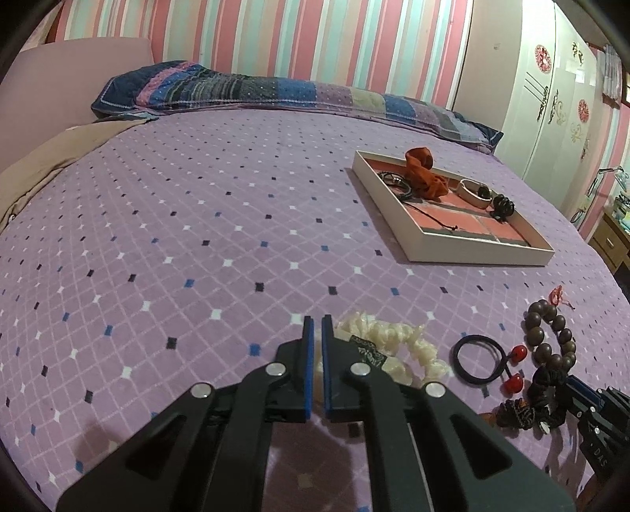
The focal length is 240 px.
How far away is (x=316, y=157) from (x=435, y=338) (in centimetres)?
36.5

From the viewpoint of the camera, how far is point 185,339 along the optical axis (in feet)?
0.420

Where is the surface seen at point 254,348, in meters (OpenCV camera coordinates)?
(-0.036, 0.053, 0.134)

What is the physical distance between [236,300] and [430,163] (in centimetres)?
36.3

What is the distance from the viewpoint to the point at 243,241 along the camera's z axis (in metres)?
0.208

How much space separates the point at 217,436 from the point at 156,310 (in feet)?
0.387

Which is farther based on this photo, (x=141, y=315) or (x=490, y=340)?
(x=490, y=340)

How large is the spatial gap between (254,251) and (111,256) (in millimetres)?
141

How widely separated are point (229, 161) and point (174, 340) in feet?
1.051

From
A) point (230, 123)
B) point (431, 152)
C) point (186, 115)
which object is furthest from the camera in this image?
point (186, 115)

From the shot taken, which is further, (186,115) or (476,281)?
(186,115)

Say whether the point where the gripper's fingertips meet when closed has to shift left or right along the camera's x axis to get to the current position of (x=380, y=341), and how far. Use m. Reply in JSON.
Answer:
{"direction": "right", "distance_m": 0.037}

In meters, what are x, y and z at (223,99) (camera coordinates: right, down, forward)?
(-0.383, -0.656, 0.794)

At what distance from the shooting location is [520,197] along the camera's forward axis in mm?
565

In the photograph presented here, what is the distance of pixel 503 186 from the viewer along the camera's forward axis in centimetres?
59.2

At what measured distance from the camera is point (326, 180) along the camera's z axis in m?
0.337

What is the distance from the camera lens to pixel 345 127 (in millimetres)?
691

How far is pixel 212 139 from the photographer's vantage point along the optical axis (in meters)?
0.454

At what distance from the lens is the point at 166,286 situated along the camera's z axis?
0.155 m

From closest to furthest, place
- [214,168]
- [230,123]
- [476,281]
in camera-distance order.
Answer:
[476,281]
[214,168]
[230,123]

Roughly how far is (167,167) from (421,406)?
1.399ft

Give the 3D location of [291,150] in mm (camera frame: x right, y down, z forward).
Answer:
(-47, -205, 429)

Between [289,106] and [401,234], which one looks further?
[289,106]

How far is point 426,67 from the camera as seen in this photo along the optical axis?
1211 millimetres

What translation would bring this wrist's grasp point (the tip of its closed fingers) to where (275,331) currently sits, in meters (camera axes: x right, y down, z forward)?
(-0.025, 0.011, 0.015)

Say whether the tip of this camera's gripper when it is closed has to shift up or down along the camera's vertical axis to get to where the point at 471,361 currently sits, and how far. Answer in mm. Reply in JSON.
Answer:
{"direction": "down", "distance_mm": 43}

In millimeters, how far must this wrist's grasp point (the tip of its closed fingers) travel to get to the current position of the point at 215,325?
65
